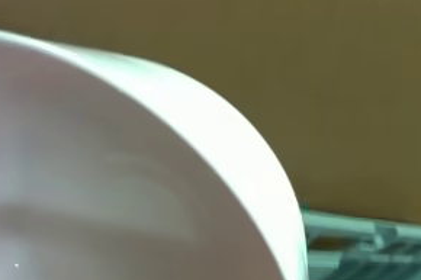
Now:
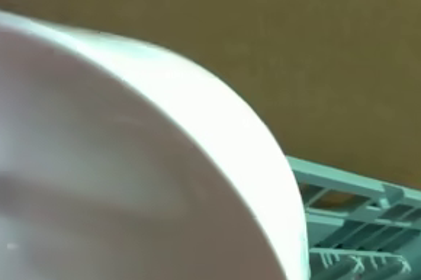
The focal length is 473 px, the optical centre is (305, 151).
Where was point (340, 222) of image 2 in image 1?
[335, 264]
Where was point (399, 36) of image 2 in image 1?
[367, 89]
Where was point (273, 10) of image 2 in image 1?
[237, 82]
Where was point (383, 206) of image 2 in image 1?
[378, 245]
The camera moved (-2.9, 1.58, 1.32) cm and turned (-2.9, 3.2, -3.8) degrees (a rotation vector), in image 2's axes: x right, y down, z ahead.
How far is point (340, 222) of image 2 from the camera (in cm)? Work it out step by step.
In image 1: (335, 264)
Lens distortion: small
Without the rotation = (335, 264) rotated by (2.9, -3.2, 3.8) degrees = (302, 240)
Shift in x = 302 - 340 = -38 px
Pixels from centre = 302 - 305 = -3 px
Depth = (focal length × move right - pixels from centre × move ahead) / shift = (473 × (-2.9) - (-3) × 1.32) / (-38) = (-1371.7 - (-3.96)) / (-38) = -1367.74 / (-38) = 36.0 cm
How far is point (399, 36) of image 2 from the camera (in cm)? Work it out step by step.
In image 1: (367, 89)
Lens distortion: small
Without the rotation = (367, 89) rotated by (2.9, -3.2, 3.8) degrees = (345, 68)
Shift in x = 345 - 399 = -54 px
Pixels from centre = 345 - 305 = 40 px
Depth = (focal length × move right - pixels from centre × move ahead) / shift = (473 × (-2.9) - 40 × 1.32) / (-54) = (-1371.7 - 52.8) / (-54) = -1424.5 / (-54) = 26.4 cm
